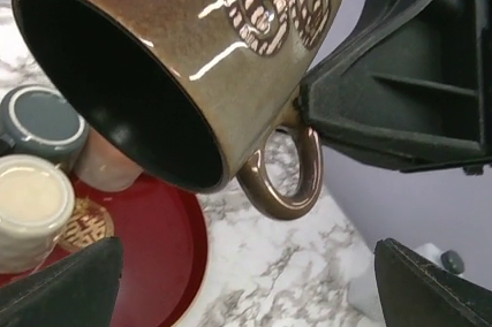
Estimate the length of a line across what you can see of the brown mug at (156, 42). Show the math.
True size ≈ 7.5 cm
Edges: (17, 23), (310, 64)
Apparent size = √((310 - 17)² + (64 - 23)²) = 296 px
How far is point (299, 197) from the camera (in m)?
0.141
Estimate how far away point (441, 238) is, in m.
0.792
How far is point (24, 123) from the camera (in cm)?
42.5
